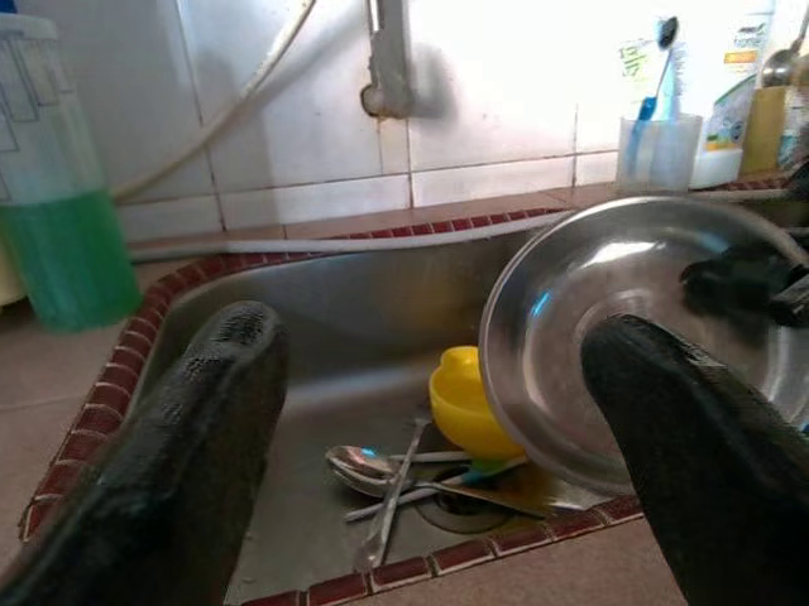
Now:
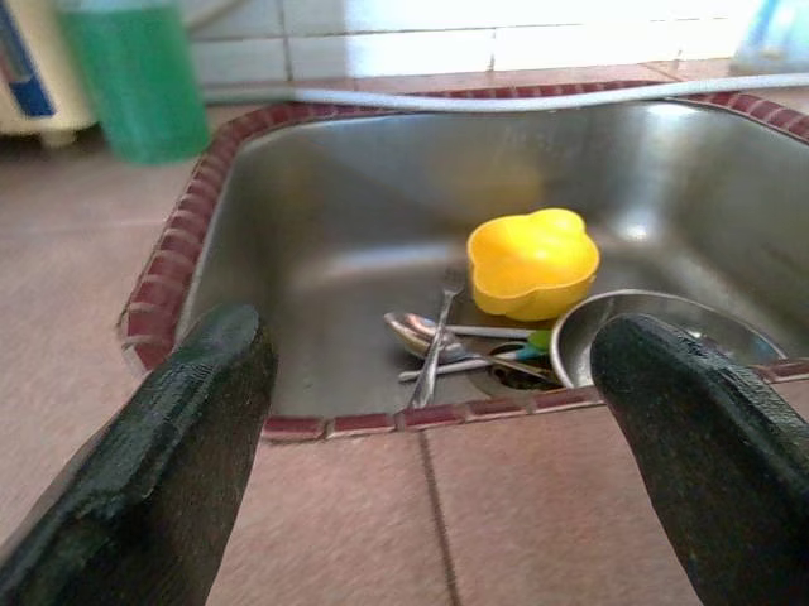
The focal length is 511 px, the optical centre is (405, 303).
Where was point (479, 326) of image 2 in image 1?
[426, 452]
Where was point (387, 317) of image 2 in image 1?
[328, 453]
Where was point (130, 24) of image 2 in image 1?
[59, 209]
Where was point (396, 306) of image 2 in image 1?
[337, 440]
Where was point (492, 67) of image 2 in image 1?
[411, 205]
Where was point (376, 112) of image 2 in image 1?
[304, 257]
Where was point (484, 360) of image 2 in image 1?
[431, 488]
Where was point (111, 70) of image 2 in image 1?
[39, 250]
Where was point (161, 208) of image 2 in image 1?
[84, 377]
